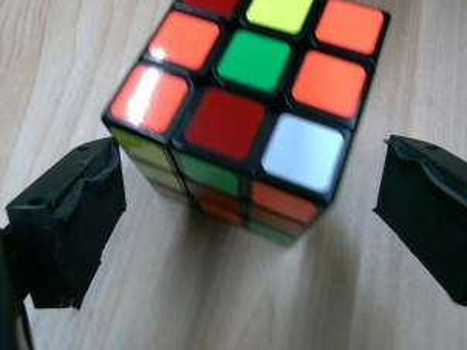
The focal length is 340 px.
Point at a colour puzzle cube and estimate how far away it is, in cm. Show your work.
Pixel: (234, 110)
Opposite edges: (138, 62), (352, 133)
Apparent size = sqrt((352 - 138)^2 + (133 - 62)^2) = 225 px
Physical size: about 5.5 cm
Distance = focal length * physical size / apparent size = 340 * 5.5 / 225 = 8.3 cm
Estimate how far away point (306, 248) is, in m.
0.120
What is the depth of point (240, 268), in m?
0.118
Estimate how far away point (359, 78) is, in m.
0.084
